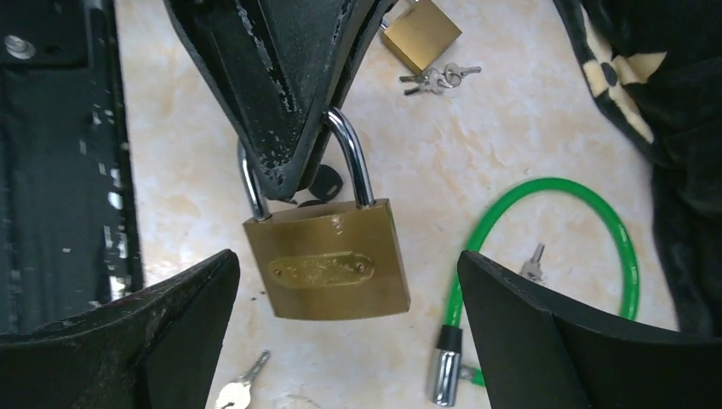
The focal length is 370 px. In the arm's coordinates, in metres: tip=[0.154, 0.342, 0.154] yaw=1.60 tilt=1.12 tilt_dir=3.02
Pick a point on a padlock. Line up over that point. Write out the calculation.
Padlock: at (324, 246)
Going straight down, the gripper lands at: (351, 257)
Gap right in the image ~ -0.011 m
Gap up in the image ~ 0.004 m
Image right, in the arm's axes = (cos(yaw), sin(yaw)) = (cos(1.60), sin(1.60)) = (-0.029, 1.000)
Image up, in the arm's axes = (-sin(yaw), cos(yaw)) = (-1.000, -0.029)
Move = gap right * image right + gap up * image up = -0.011 * (-0.029, 1.000) + 0.004 * (-1.000, -0.029) = (-0.004, -0.011) m
New position = tip + move = (0.154, 0.342) + (-0.004, -0.011) = (0.150, 0.331) m
Distance to move = sqrt((-0.004)**2 + (-0.011)**2) = 0.012 m
Lined up already (within 0.02 m)? 0.012 < 0.02, so yes
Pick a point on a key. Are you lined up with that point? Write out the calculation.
Key: at (239, 394)
Going straight down, the gripper lands at: (351, 257)
Gap right in the image ~ -0.037 m
Gap up in the image ~ -0.082 m
Image right, in the arm's axes = (cos(yaw), sin(yaw)) = (cos(1.60), sin(1.60)) = (-0.029, 1.000)
Image up, in the arm's axes = (-sin(yaw), cos(yaw)) = (-1.000, -0.029)
Move = gap right * image right + gap up * image up = -0.037 * (-0.029, 1.000) + (-0.082) * (-1.000, -0.029) = (0.083, -0.035) m
New position = tip + move = (0.154, 0.342) + (0.083, -0.035) = (0.237, 0.307) m
Distance to move = sqrt(0.083**2 + (-0.035)**2) = 0.090 m
Lined up (within 0.02 m)? 0.090 >= 0.02, so no
